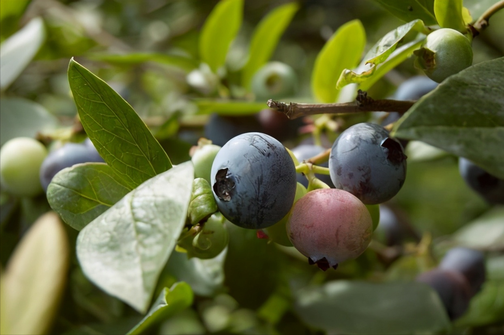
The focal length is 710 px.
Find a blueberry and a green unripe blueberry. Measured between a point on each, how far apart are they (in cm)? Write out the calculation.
Blueberry: at (254, 181), depth ≈ 10.6 cm
Green unripe blueberry: at (280, 225), depth ≈ 11.8 cm
Difference in the image plane ≈ 0.9 cm
Depth difference = 11.8 − 10.6 = 1.2 cm
Straight-line distance = √(difference in the image plane² + depth difference²) = √(0.9² + 1.2²) = 1.5 cm
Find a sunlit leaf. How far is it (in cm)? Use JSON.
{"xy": [137, 237], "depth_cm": 9.5}
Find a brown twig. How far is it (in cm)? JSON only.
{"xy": [342, 107], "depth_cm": 11.6}
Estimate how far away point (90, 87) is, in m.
0.113
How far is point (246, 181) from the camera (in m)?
0.106
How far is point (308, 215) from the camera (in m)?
0.108
